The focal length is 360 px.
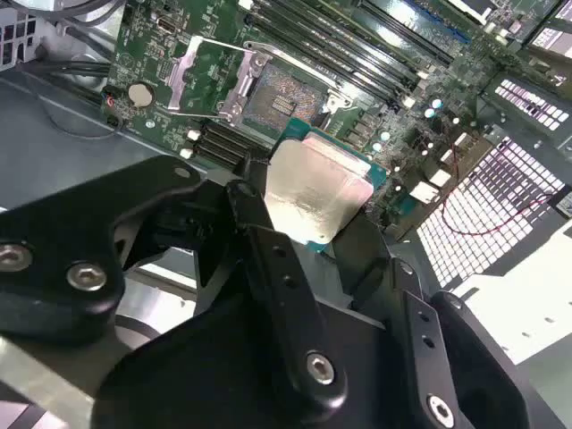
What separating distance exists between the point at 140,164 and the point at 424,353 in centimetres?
8.4

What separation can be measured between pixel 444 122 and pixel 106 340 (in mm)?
321

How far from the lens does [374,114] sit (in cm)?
31.4

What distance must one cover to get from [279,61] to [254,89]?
3.1cm

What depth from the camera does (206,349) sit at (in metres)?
0.064

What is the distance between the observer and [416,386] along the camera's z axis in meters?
0.069

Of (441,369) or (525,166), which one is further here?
(525,166)

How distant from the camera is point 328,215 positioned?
149mm

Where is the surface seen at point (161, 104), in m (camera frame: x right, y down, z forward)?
(-0.109, -0.096, 0.312)

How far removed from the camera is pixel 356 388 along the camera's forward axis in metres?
0.070

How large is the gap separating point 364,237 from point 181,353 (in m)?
0.093

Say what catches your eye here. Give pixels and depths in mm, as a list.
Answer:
- cpu (317,192): 143 mm

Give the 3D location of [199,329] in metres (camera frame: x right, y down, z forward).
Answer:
(-0.016, 0.022, 0.067)

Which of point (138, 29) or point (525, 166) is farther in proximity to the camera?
point (138, 29)

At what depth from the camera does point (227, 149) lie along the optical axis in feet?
1.099

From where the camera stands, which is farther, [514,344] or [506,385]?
[514,344]

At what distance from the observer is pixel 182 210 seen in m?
0.098

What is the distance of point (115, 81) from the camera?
0.991ft
